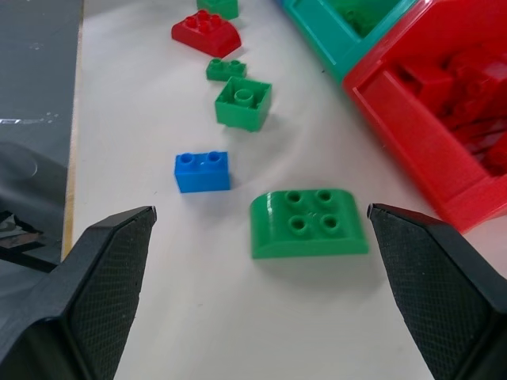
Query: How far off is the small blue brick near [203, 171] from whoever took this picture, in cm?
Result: The camera is 18.5 centimeters from the small blue brick near [203, 171].
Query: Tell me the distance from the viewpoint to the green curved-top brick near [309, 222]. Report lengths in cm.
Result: Approximately 16.2 centimeters.
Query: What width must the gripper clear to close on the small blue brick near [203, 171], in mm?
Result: Approximately 32 millimeters.
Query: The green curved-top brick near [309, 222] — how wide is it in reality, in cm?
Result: Something like 3.6 centimeters.
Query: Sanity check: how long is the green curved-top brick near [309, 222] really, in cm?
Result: I'd say 5.9 centimeters.
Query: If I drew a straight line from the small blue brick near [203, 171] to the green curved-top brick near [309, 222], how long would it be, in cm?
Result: Around 6.8 centimeters, point to point.
